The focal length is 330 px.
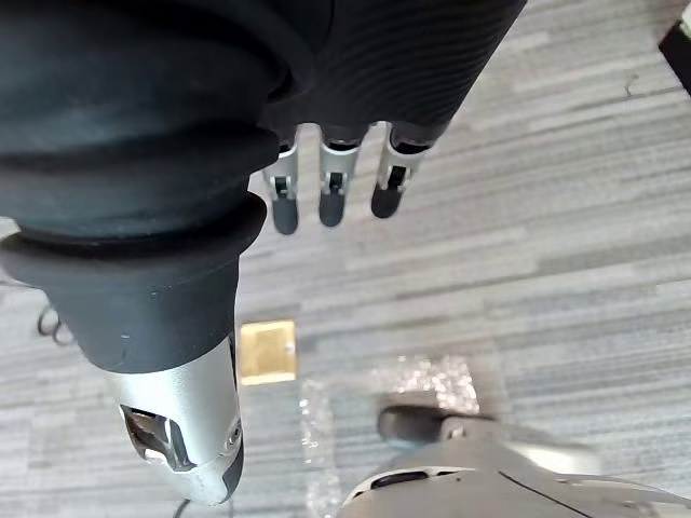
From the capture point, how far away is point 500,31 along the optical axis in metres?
0.070

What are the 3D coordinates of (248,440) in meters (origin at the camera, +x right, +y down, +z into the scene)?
(-0.162, 0.313, 0.606)

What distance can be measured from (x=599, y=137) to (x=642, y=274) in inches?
10.90

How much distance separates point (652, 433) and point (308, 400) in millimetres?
552

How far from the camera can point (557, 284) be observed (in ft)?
1.889

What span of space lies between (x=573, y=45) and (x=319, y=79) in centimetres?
94.2

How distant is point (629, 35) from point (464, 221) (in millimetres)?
565

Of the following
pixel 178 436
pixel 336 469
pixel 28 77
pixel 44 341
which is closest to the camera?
pixel 28 77

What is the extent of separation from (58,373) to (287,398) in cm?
56.3

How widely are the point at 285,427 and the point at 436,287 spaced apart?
1.247 feet

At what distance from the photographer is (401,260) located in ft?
2.100

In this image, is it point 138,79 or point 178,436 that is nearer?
point 138,79

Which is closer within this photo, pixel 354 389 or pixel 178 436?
pixel 178 436

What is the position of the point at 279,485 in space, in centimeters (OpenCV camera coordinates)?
(-10.0, 37.2, 57.0)

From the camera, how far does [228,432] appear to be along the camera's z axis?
0.098m

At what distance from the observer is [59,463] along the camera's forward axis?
0.679 m

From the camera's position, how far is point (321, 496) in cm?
54.8

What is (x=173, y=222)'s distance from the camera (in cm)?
5.1

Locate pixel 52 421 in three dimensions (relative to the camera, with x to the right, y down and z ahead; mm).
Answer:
(-626, 330, 712)

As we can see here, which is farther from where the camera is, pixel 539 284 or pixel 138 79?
pixel 539 284

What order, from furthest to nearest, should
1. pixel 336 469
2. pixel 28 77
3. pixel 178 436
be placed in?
pixel 336 469 > pixel 178 436 > pixel 28 77

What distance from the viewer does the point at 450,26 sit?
6.1 cm

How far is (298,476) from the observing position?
56.7cm
